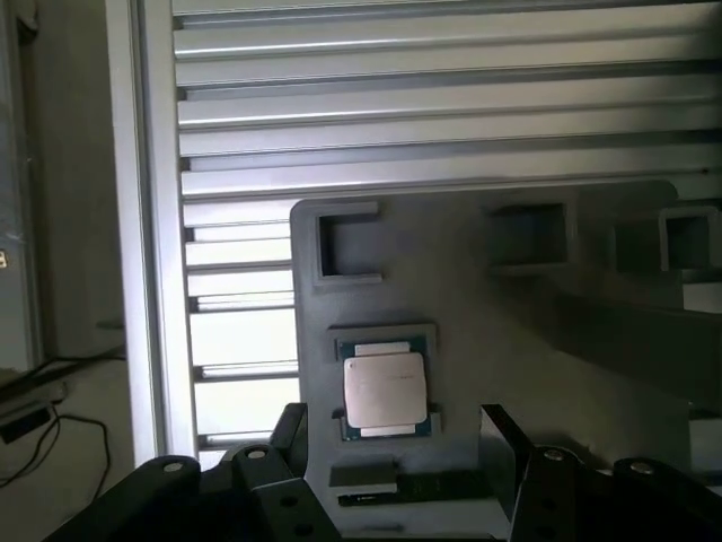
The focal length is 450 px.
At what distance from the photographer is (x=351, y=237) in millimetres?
244

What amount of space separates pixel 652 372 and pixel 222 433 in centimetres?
21.4

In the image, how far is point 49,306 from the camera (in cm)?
106.8

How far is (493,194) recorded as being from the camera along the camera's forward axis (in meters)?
0.243

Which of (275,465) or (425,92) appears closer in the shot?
(275,465)

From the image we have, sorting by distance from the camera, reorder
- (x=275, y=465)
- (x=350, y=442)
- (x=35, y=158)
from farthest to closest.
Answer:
(x=35, y=158), (x=350, y=442), (x=275, y=465)

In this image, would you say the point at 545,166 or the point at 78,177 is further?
the point at 78,177

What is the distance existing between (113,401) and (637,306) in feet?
3.931

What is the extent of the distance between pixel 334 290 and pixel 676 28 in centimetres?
24.1

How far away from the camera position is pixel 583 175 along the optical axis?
24.9 centimetres

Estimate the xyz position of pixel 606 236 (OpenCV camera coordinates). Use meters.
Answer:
(0.135, -0.022, 0.242)

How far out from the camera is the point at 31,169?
102.4cm

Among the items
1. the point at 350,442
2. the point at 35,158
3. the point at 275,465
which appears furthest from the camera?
the point at 35,158

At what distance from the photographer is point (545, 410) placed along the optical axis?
24.6cm

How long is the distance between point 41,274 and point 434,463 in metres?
1.134

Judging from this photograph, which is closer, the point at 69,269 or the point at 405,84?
the point at 405,84

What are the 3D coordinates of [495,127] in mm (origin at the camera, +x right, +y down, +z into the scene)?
(76, -84, 249)

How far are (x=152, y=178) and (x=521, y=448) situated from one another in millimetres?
235

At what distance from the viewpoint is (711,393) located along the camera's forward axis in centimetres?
12.8

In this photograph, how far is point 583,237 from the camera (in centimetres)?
24.2

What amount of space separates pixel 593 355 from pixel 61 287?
1.207 metres

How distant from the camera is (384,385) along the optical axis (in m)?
0.229

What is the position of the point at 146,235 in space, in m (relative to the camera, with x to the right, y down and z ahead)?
(-0.122, -0.023, 0.251)
